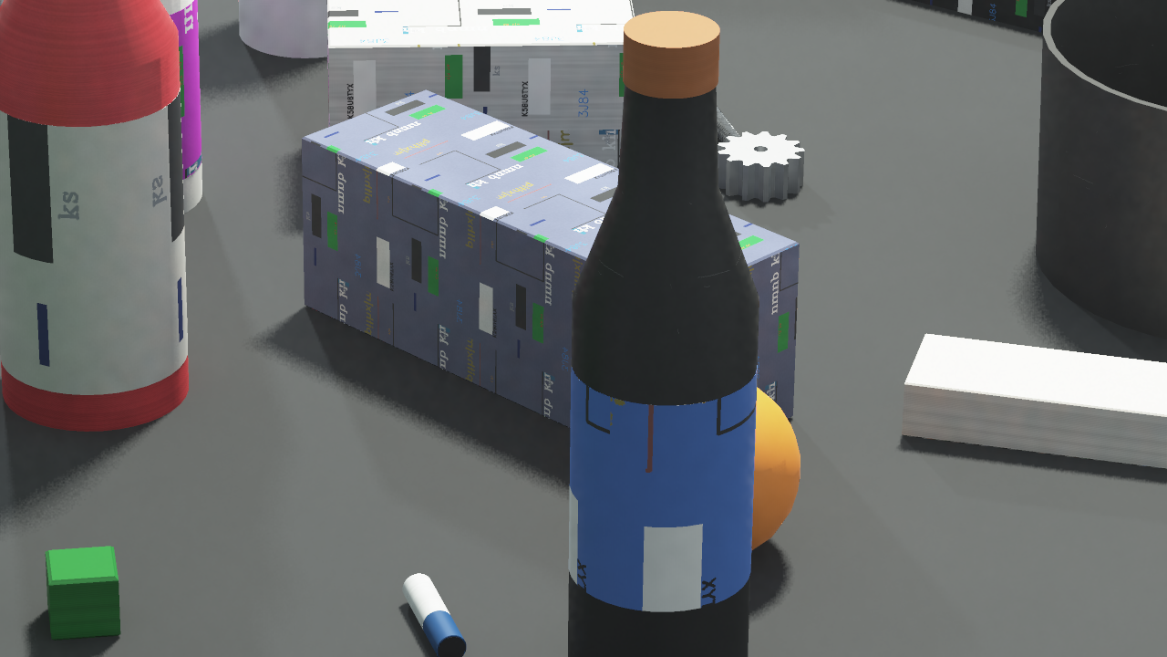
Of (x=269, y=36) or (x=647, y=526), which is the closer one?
(x=647, y=526)

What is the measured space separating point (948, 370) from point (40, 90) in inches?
13.63

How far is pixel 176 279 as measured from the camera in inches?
65.21

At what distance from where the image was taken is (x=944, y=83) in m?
1.96

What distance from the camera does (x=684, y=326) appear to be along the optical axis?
4.666ft

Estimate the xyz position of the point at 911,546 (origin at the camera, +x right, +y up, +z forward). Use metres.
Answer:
(0.115, -0.076, 1.589)

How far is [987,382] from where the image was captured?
5.428 feet

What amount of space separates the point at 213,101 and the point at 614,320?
0.54 m

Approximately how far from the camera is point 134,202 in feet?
5.33

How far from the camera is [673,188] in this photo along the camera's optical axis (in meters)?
1.42

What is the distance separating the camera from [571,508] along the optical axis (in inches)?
58.11

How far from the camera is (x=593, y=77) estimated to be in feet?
5.97

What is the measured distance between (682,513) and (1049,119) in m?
0.37

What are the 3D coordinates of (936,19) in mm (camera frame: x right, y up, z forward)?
(158, 138, 2023)

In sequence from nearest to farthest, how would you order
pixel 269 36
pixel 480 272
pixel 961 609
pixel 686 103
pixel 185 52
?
pixel 686 103 → pixel 961 609 → pixel 480 272 → pixel 185 52 → pixel 269 36

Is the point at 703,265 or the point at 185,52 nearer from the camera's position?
the point at 703,265

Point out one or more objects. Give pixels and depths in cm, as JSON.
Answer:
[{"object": "battery", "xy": [433, 616], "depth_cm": 152.1}, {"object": "bottle", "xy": [664, 376], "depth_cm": 142.8}]

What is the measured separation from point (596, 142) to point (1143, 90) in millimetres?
225
